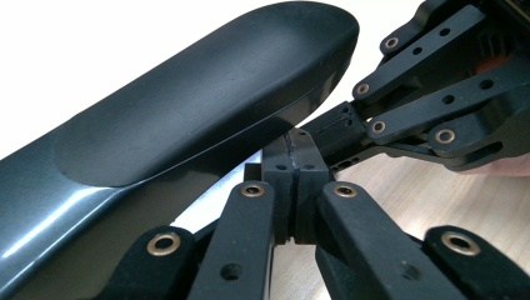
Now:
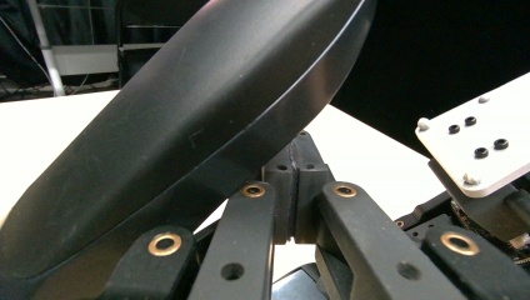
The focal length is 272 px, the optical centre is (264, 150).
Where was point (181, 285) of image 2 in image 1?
on the gripper
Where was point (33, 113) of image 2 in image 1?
out of view
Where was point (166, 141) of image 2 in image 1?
moved
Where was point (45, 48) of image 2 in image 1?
out of view
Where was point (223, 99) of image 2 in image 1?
moved
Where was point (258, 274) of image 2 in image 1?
on the gripper
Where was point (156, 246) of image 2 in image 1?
on the gripper
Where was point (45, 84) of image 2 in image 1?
out of view
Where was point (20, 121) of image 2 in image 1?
out of view
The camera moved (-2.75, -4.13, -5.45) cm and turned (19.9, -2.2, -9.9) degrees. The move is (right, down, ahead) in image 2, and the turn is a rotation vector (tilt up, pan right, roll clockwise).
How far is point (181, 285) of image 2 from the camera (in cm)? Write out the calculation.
Same point in image 1: it moves with the camera, so can't triangulate
Depth ≈ 5.1 cm
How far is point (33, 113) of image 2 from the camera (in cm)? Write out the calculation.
Same point in image 1: out of view, so can't triangulate
Depth ≈ 36.8 cm
